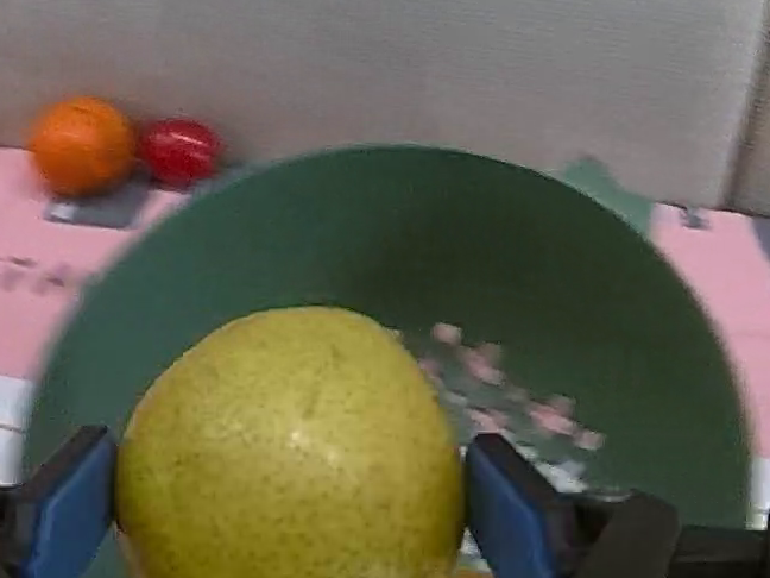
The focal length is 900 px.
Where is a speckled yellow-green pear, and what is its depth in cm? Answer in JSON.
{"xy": [290, 488], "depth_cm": 11.6}
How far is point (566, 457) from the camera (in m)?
0.279
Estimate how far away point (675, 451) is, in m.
0.228
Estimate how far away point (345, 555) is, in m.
0.115
